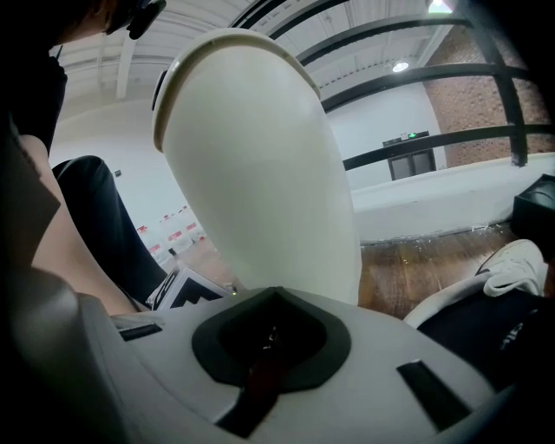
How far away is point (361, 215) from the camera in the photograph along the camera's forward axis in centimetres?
33.0

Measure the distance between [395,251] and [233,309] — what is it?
374 mm

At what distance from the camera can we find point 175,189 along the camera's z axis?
187.3 cm

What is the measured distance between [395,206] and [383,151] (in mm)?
160

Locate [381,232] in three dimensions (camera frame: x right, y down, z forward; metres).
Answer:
(0.289, 0.034, 0.308)

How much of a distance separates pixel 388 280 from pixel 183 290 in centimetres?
33.4

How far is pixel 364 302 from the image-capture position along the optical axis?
19.6cm

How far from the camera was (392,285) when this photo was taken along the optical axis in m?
0.192

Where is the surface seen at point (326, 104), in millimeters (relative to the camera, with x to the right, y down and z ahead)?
(151, -353, 307)

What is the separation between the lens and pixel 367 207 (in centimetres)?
31.7

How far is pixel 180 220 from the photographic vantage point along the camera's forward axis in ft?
6.051

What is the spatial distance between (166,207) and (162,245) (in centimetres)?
60.3

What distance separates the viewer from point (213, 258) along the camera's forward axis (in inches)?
33.06

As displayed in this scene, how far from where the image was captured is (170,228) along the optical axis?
5.617 feet

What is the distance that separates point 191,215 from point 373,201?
2382mm

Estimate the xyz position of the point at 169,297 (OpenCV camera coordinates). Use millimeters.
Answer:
(-87, 63, 79)

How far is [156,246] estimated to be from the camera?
4.953 feet
